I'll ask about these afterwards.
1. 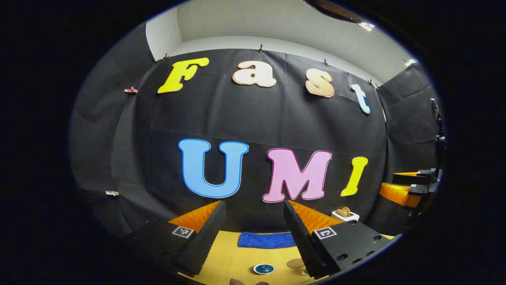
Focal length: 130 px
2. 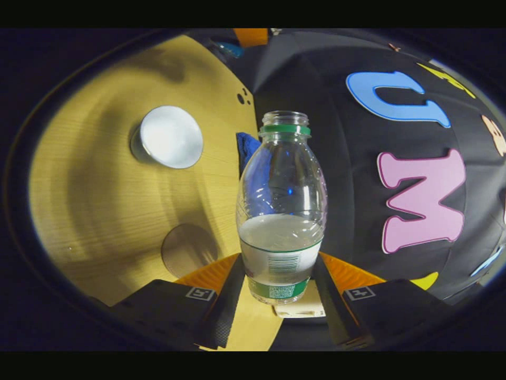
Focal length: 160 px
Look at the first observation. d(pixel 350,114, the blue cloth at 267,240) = 39.6 in
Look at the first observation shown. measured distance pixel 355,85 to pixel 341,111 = 15.3 in
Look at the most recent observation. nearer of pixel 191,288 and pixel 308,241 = Pixel 191,288
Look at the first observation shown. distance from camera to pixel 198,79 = 23.0 in
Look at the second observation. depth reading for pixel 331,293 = 2.7 in
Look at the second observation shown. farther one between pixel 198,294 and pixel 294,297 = Pixel 294,297
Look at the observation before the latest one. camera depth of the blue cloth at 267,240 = 21.8 in
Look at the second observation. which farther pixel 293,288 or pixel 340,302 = Pixel 293,288
